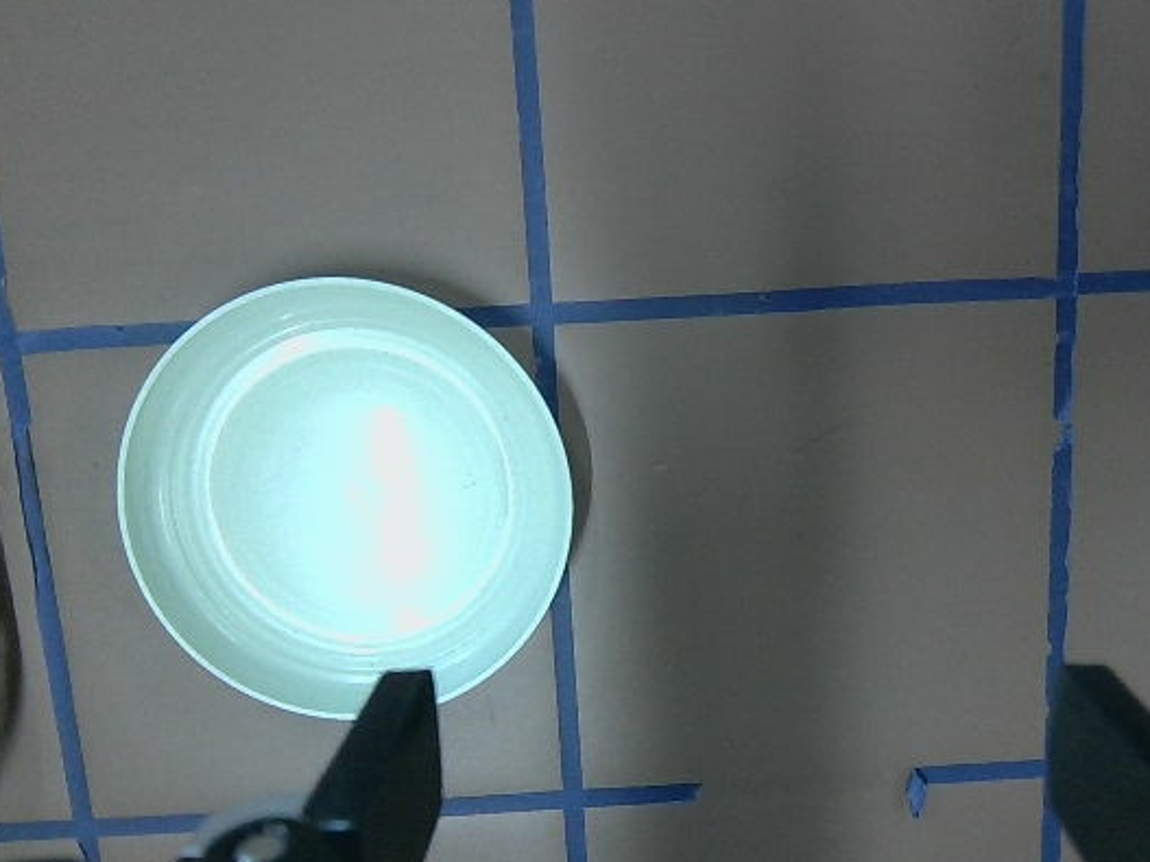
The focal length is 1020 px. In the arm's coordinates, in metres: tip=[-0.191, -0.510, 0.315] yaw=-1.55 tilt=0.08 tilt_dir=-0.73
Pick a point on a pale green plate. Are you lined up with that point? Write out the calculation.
Pale green plate: pixel (348, 494)
Going straight down, the gripper lands at: (672, 434)
Offset right in the picture ~ -0.148 m
Offset up in the picture ~ -0.023 m
Picture right, in the arm's axes = (cos(yaw), sin(yaw)) = (cos(-1.55), sin(-1.55)) = (0.021, -1.000)
Picture up, in the arm's axes = (-sin(yaw), cos(yaw)) = (1.000, 0.021)
Move = offset right * picture right + offset up * picture up = -0.148 * (0.021, -1.000) + (-0.023) * (1.000, 0.021) = (-0.026, 0.148) m
Goal = tip + move = (-0.191, -0.510) + (-0.026, 0.148) = (-0.217, -0.362) m
Length of the move = sqrt((-0.026)**2 + 0.148**2) = 0.150 m
Lined up (within 0.02 m)? 0.150 >= 0.02, so no
